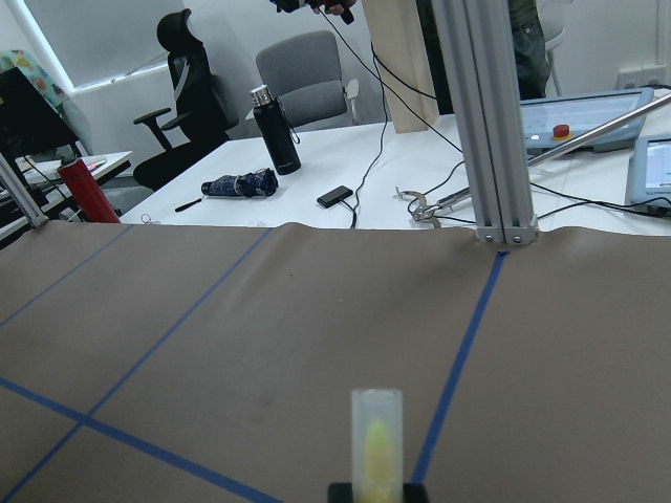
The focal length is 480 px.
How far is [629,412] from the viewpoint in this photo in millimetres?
370

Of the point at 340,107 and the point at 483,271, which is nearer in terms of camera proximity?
the point at 483,271

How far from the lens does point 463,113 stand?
1.668 ft

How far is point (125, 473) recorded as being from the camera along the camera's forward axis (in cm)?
47.9

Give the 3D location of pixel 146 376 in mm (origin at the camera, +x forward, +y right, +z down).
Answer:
(597, -234, 157)

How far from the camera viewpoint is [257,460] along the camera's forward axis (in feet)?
1.451

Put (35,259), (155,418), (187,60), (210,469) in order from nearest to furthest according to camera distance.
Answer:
(210,469), (155,418), (35,259), (187,60)

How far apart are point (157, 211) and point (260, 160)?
1.083 feet

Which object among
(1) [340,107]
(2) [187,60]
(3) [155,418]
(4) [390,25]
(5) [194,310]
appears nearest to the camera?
(3) [155,418]

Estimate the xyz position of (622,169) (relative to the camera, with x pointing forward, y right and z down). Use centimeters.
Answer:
(82.4, 48.9, -13.7)

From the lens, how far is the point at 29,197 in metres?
1.215

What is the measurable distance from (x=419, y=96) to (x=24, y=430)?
1.041 m

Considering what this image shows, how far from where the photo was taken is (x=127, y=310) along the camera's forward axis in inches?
29.46

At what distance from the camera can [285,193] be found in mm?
1191

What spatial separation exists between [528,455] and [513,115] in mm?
318

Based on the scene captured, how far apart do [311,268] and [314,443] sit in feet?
0.934

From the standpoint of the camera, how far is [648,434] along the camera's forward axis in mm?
352

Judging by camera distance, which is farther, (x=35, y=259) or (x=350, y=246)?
(x=35, y=259)

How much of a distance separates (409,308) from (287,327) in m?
0.150

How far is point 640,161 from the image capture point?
2.542ft

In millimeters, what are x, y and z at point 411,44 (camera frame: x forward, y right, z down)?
(1156, 181, -491)

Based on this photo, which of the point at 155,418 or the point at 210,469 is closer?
the point at 210,469

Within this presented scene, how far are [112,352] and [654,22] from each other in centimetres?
230.6
